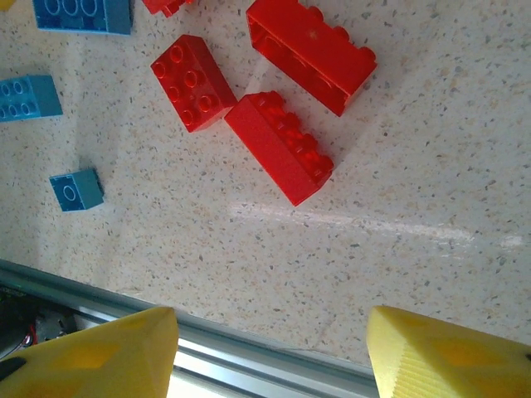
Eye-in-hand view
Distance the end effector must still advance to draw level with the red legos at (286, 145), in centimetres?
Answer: 9.9 centimetres.
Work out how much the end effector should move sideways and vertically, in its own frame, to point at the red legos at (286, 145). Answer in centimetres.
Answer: 0.9 centimetres to the right; 2.3 centimetres up.
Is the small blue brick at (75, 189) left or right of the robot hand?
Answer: Left.
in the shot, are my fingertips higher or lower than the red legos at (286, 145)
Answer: Lower.
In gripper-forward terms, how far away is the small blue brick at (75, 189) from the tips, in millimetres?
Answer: 174 millimetres.
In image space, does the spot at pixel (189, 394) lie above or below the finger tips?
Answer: Below.
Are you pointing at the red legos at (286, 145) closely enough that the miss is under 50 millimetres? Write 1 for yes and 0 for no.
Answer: 1
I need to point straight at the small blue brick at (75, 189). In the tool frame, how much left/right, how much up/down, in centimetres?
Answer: 16.0 centimetres to the left; 3.6 centimetres down.
